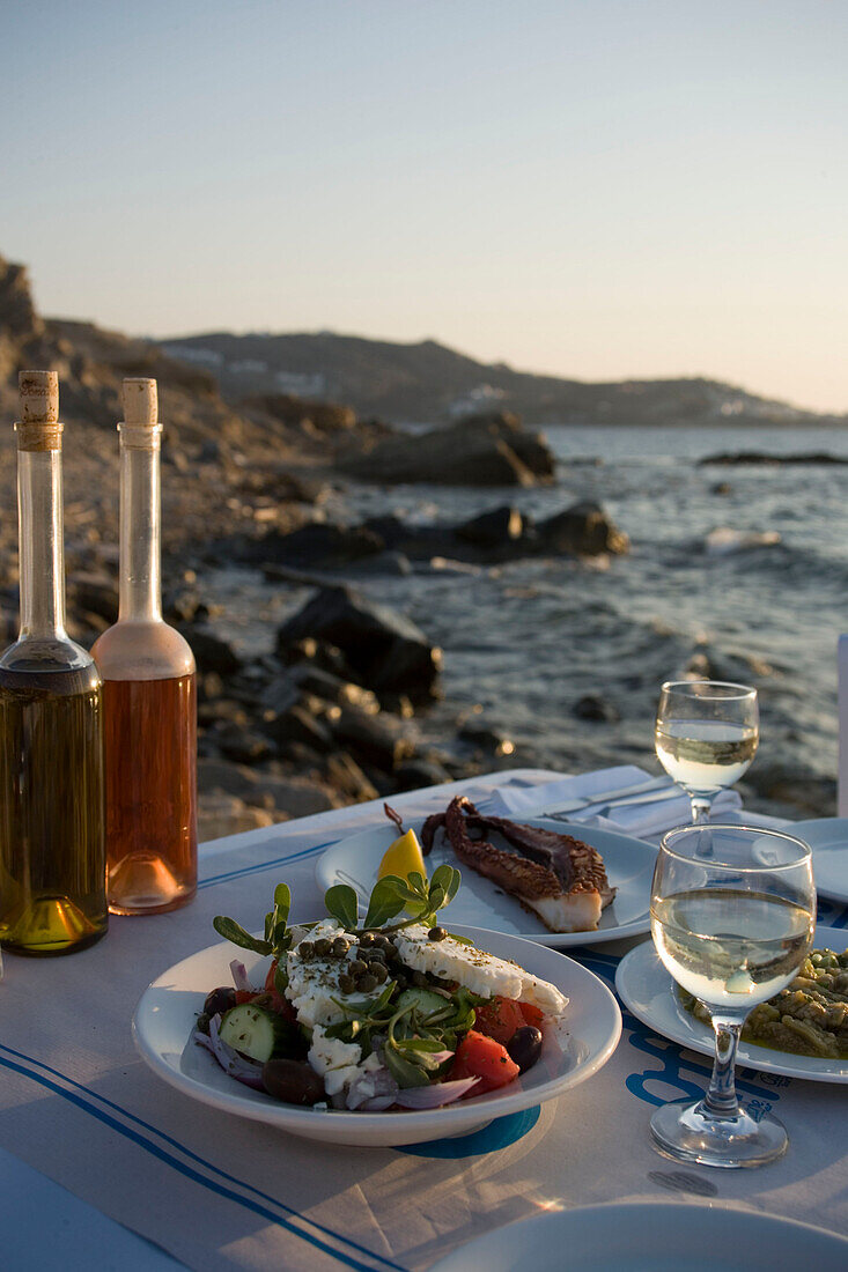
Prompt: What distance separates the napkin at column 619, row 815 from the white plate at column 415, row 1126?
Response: Looks like 0.541 m.

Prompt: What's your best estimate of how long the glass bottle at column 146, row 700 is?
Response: 0.308 m, roughly.

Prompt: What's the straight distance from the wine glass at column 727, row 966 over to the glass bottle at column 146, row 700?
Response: About 0.400 m apart.

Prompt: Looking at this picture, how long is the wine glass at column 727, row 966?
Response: 0.149 m, roughly.

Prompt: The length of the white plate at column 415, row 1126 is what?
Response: Looks like 0.216 m.

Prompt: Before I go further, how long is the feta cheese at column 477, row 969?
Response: Looks like 0.085 m.

